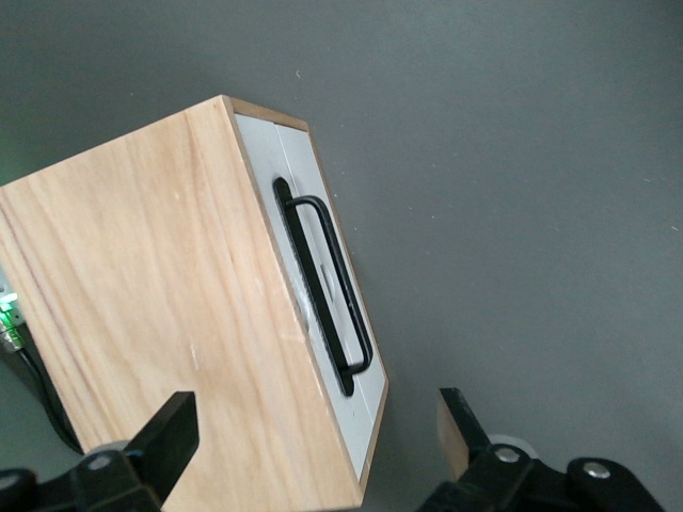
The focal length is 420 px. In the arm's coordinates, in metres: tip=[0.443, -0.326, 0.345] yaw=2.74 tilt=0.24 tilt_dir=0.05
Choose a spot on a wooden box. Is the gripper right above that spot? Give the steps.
Wooden box: at (161, 321)
Spot straight below the gripper: (398, 256)
Error right in the image ≈ -0.176 m
Error up in the image ≈ -0.020 m
Image right, in the arm's axes = (cos(yaw), sin(yaw)) = (cos(2.74), sin(2.74)) = (-0.920, 0.391)
Image up, in the arm's axes = (-sin(yaw), cos(yaw)) = (-0.391, -0.920)
Move = error right × image right + error up × image up = -0.176 × (-0.920, 0.391) + (-0.020) × (-0.391, -0.920) = (0.170, -0.050) m
Goal = tip + move = (0.443, -0.326) + (0.170, -0.050) = (0.613, -0.376) m
Length of the move = √(0.170² + (-0.050)²) = 0.177 m
Lined up (within 0.02 m)? 0.177 ≥ 0.02, so no
